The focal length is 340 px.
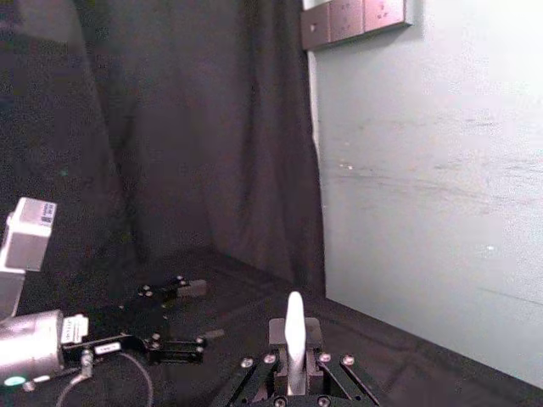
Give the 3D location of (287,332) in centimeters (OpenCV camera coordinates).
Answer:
(0.7, 5.5, 14.1)

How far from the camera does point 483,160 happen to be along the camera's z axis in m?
0.624

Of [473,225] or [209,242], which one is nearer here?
[473,225]

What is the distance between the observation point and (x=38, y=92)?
1.982 feet

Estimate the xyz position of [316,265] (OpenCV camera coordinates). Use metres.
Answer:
(0.129, 0.175, 0.943)

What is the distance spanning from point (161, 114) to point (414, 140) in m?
0.556

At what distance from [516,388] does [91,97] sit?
0.800 metres

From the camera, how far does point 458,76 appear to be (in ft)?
2.038

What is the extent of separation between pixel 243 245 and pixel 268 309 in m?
0.368

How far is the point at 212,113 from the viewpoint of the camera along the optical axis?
2.610 ft

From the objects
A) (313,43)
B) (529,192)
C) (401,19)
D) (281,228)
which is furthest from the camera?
(281,228)

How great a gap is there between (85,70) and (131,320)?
1.729 ft

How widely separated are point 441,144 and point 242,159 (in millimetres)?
457

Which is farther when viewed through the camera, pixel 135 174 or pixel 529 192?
pixel 135 174

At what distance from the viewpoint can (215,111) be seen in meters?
0.797

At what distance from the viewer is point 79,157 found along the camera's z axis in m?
0.662

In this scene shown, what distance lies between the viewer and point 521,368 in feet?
2.154

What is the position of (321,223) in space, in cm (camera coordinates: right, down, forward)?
(14.0, 5.4, 92.3)

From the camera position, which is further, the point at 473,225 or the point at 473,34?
the point at 473,225

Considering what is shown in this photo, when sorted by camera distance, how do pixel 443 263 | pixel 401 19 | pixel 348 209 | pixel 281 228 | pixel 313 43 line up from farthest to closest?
1. pixel 281 228
2. pixel 348 209
3. pixel 313 43
4. pixel 443 263
5. pixel 401 19

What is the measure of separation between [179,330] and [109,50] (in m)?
0.553

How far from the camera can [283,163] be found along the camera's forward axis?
0.887 m

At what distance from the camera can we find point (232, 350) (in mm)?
474
